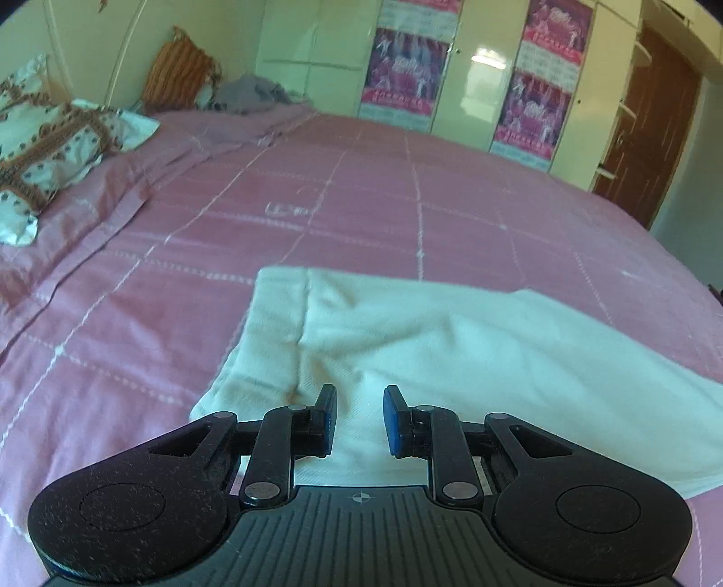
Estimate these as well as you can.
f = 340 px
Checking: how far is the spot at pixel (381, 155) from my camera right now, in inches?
28.6 in.
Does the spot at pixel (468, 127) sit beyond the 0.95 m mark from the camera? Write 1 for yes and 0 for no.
1
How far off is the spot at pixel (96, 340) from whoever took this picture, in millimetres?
215 mm.
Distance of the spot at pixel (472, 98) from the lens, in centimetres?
147.4 cm.
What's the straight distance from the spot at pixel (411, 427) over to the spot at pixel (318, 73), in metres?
1.886 m.
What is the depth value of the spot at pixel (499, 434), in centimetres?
8.3 cm.
